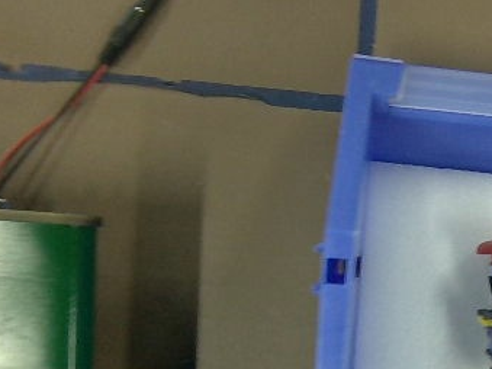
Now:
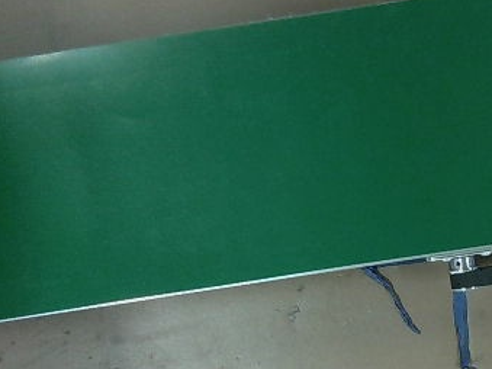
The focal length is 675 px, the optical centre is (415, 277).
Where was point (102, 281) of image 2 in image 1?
out of view
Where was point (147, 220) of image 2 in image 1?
out of view
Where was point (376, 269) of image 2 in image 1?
out of view
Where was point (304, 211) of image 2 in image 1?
out of view
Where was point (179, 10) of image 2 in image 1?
out of view
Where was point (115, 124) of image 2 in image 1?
out of view
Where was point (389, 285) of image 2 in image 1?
out of view
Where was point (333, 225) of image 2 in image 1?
out of view
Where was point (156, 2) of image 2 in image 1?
out of view
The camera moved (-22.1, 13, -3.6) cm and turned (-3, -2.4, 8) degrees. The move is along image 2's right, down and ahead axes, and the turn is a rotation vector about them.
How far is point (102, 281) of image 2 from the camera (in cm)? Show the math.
In image 1: out of view, so can't triangulate
Depth by eye: about 40.2 cm
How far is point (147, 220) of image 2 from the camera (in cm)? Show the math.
In image 1: out of view, so can't triangulate
Depth by eye: about 40.2 cm
